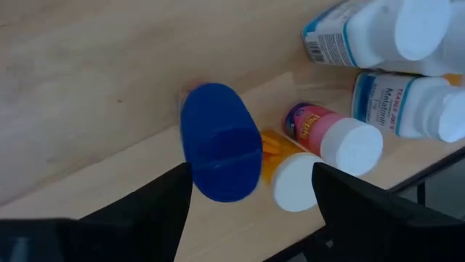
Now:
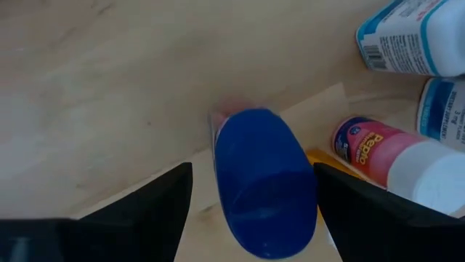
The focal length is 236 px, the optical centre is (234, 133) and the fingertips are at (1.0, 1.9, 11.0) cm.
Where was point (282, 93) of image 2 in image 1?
[240, 79]
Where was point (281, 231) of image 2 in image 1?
[231, 177]
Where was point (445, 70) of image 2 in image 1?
[362, 63]
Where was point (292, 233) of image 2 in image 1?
[240, 180]
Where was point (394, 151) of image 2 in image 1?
[326, 127]
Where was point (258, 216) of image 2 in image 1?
[214, 167]
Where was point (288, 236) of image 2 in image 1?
[237, 182]
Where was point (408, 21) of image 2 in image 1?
[336, 23]
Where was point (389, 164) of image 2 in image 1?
[322, 137]
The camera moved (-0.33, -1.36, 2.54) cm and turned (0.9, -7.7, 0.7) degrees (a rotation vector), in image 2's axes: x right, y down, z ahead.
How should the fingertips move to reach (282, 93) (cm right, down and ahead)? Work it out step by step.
In image 1: (240, 79)
Lens distortion: small, but the shift is too small to rely on once the turn is undone
Depth by eye: about 17.1 cm
Right of the camera = (x - centre x) * depth / focal length = (282 - 234) * 17.1 / 236 = 3.5 cm
Down from the camera = (y - centre y) * depth / focal length = (93 - 133) * 17.1 / 236 = -2.9 cm
From the fingertips = (right, down, depth) - fingertips = (3.5, -2.9, 17.1) - (1.0, 1.9, 11.0) = (2.5, -4.8, 6.1) cm
Between the fingers? no
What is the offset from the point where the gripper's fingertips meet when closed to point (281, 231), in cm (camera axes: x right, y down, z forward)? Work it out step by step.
In image 1: (231, 177)
Lens distortion: small
With the camera's turn undone = (231, 177) rotated by (-0.9, 7.7, -0.7) degrees = (263, 181)
Shift in y = 181 - 231 = -50 px
Pixels from centre = 181 - 133 = 48 px
Depth = (focal length * move down - pixels from centre * move ahead) / shift = (236 * (-1.36) - 48 * 2.54) / (-50) = (-320.96 - 121.92) / (-50) = -442.88 / (-50) = 8.9 cm
Right of the camera = (x - centre x) * depth / focal length = (281 - 234) * 8.9 / 236 = 1.8 cm
Down from the camera = (y - centre y) * depth / focal length = (231 - 133) * 8.9 / 236 = 3.7 cm
From the fingertips = (right, down, depth) - fingertips = (1.8, 3.7, 8.9) - (1.0, 1.9, 11.0) = (0.8, 1.8, -2.1) cm
Between the fingers? maybe
